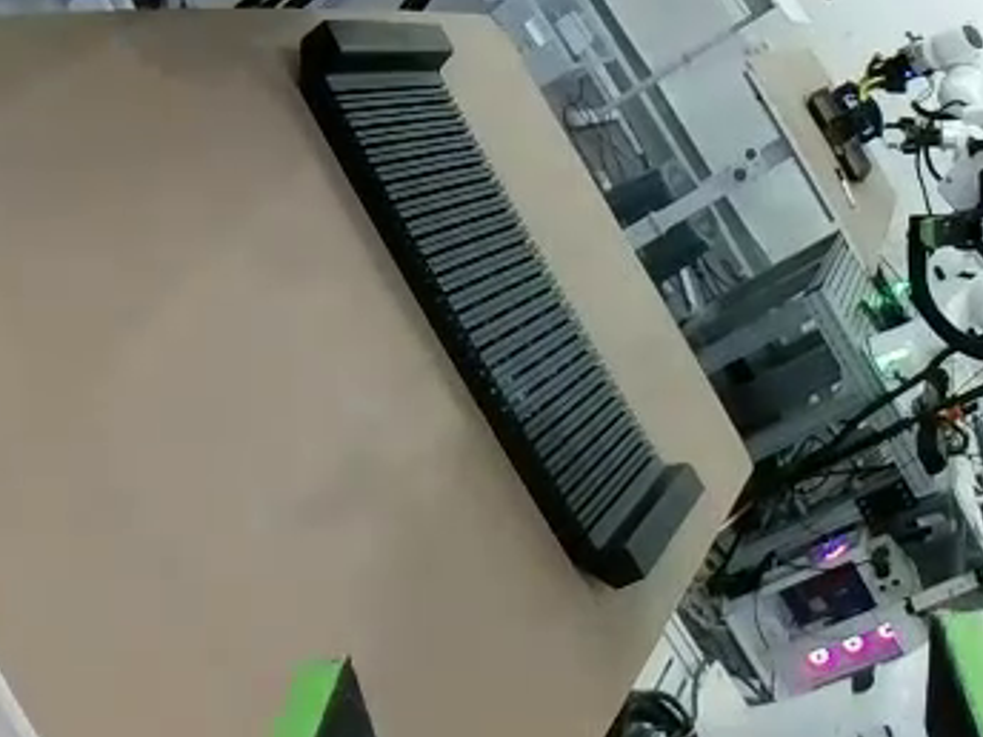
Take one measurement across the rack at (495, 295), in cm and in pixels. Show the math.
Actual size ≈ 48.5 cm
Edges: (348, 20), (657, 564)
Size in pixels = √((657 - 348)² + (564 - 20)²) = 626 px
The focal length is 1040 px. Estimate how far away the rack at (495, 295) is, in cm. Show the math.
Depth = focal length × actual size / size in pixels = 1040 × 48.5 / 626 = 80.6 cm
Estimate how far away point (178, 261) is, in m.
0.561
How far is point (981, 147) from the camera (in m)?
0.898
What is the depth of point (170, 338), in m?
0.530
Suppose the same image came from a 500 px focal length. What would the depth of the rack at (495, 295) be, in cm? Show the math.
Depth = focal length × actual size / size in pixels = 500 × 48.5 / 626 = 38.7 cm
